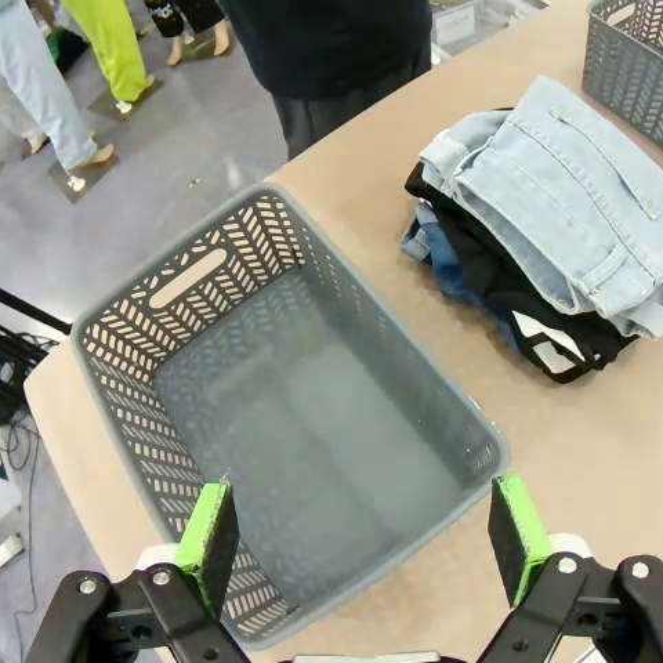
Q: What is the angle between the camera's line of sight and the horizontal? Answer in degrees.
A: About 65 deg
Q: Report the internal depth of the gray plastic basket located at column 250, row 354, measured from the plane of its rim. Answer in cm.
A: About 11.8 cm
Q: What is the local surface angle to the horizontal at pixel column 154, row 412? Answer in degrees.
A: About 87 deg
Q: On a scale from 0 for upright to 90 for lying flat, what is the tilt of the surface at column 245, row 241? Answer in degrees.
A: About 4 deg
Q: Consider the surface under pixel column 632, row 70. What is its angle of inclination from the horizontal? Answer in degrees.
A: About 86 deg
